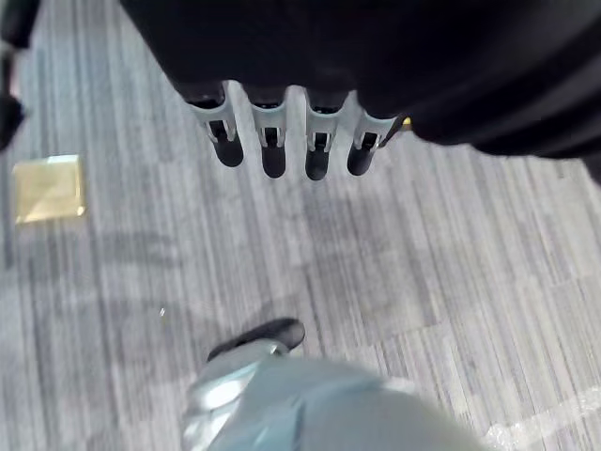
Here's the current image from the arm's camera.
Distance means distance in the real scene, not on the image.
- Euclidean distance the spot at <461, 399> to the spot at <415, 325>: 17.7cm
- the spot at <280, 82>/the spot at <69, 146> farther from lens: The spot at <69, 146>
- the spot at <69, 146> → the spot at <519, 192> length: 103.9cm
